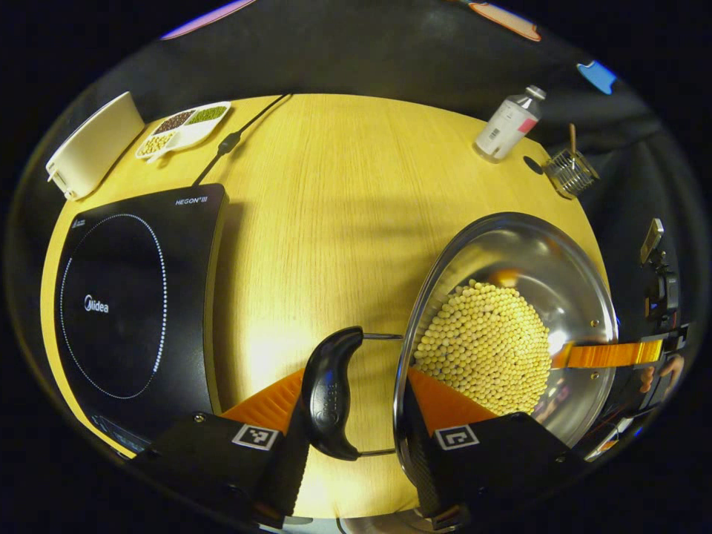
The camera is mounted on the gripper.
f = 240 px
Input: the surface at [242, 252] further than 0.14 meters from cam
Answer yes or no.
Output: yes
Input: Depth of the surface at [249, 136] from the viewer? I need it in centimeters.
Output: 26.0 centimeters
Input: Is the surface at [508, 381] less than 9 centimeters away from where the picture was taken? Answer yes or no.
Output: no
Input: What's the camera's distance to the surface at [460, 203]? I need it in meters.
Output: 0.266 meters
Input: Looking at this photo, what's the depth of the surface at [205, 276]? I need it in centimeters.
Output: 14.9 centimeters
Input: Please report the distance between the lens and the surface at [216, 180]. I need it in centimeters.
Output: 23.0 centimeters
